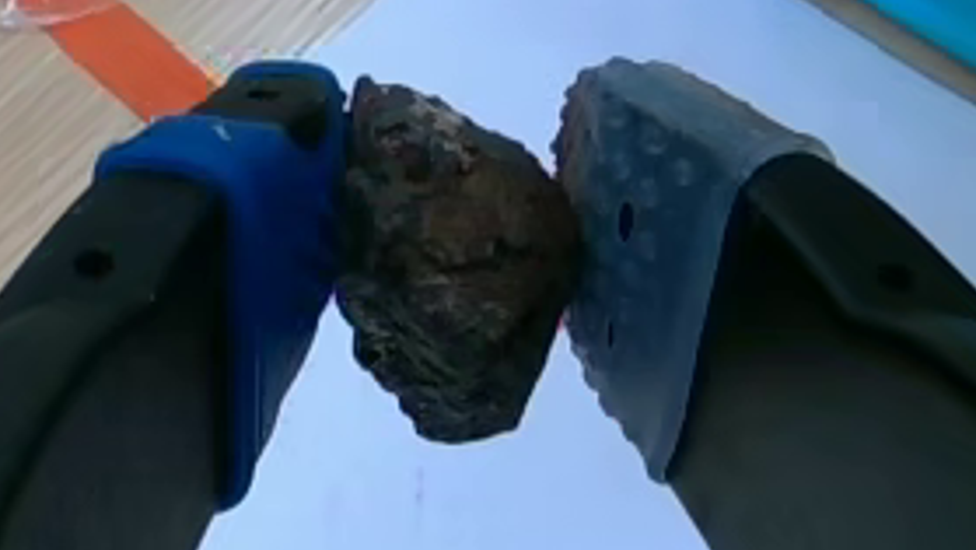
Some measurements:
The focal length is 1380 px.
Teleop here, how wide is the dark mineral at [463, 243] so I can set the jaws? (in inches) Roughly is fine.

1

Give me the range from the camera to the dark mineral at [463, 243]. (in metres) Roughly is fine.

0.14

